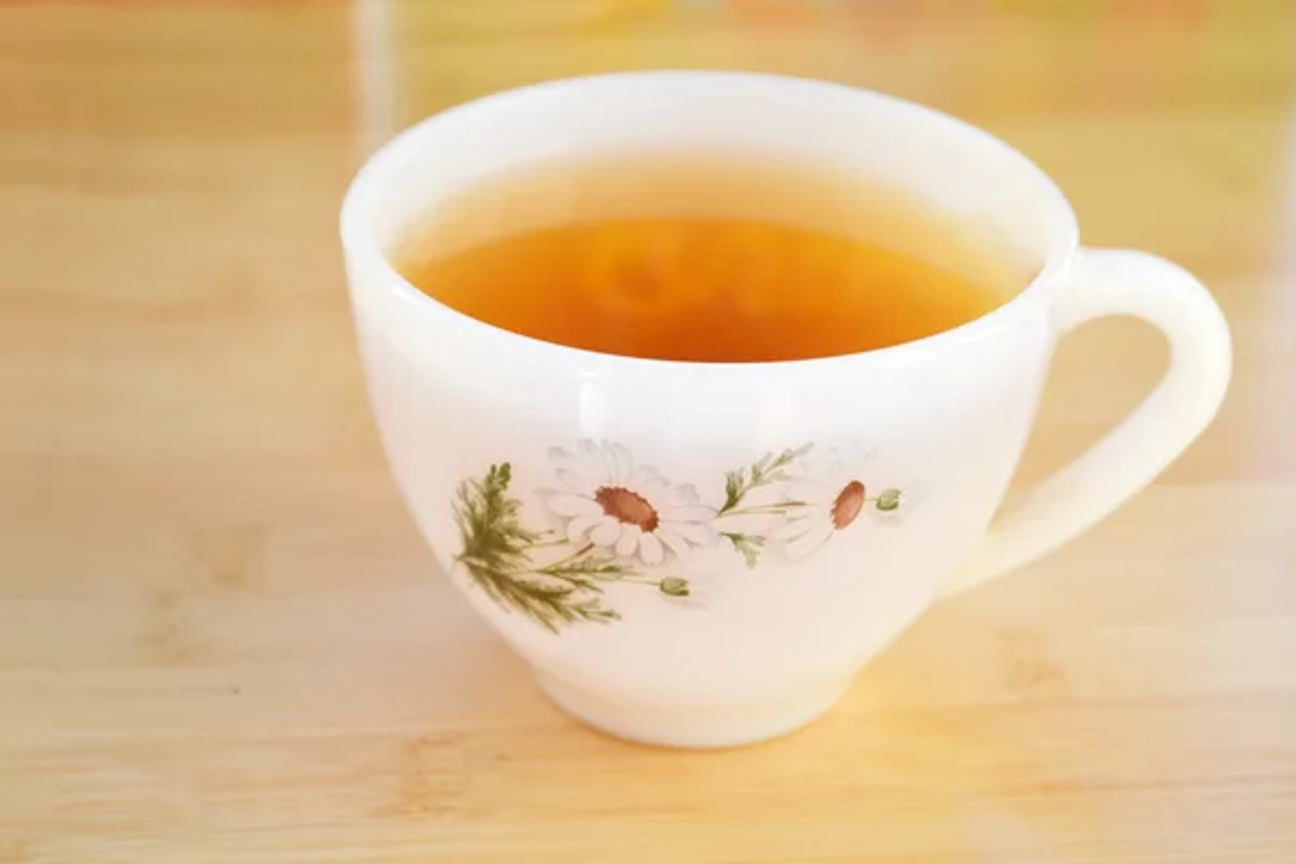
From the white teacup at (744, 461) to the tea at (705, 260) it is 82 millimeters.
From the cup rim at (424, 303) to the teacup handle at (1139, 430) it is 92 millimeters.
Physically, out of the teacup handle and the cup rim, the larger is the cup rim.
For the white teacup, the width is 97 millimeters.
